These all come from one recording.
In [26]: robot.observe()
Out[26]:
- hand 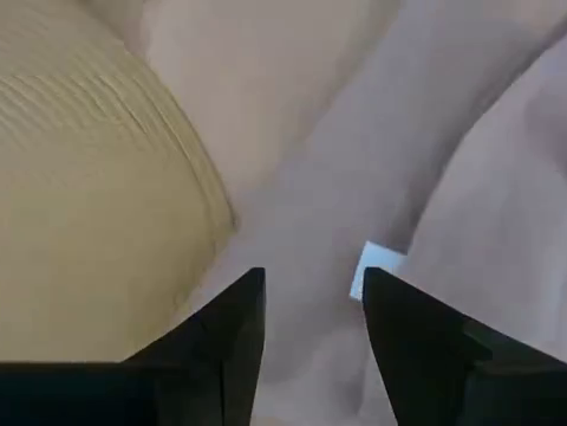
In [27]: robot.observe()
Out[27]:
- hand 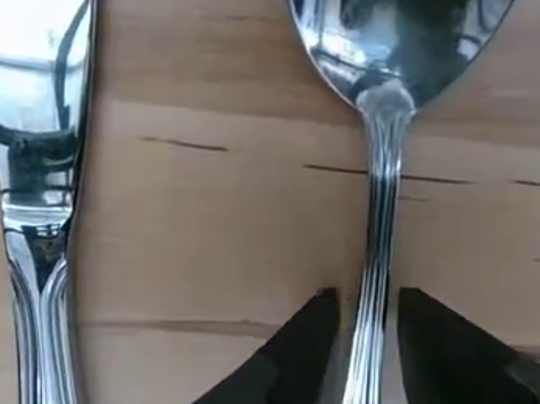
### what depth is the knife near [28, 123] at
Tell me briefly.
Maybe 9.2 cm.

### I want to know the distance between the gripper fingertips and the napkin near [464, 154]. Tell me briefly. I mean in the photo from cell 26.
Looks like 11.2 cm.

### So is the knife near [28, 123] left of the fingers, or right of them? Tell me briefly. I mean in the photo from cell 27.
Left, judging by the image.

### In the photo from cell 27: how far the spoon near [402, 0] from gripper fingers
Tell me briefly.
Around 6.1 cm, I'd say.

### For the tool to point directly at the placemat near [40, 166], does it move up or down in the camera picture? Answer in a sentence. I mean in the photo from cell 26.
Camera frame says up.

